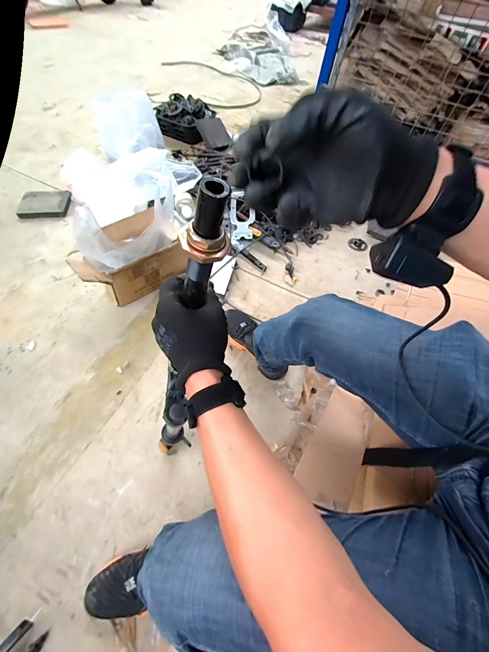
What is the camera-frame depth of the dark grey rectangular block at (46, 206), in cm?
122.3
